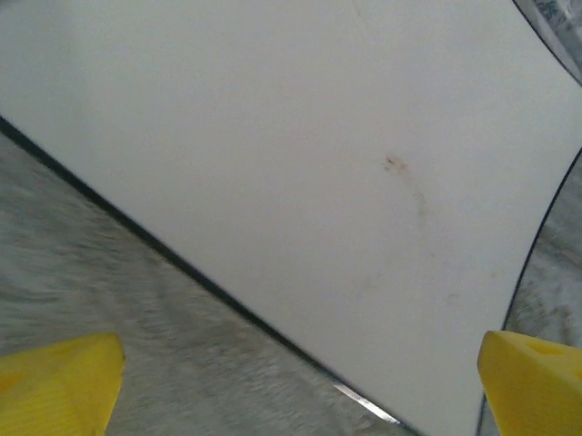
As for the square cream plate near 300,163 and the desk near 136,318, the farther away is the square cream plate.
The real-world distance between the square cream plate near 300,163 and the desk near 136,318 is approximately 0.080m.
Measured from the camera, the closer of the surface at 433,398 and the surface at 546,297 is the surface at 433,398.
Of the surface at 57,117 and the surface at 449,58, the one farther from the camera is the surface at 449,58.
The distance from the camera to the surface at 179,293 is 0.118m.
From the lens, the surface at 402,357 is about 0.159m away.
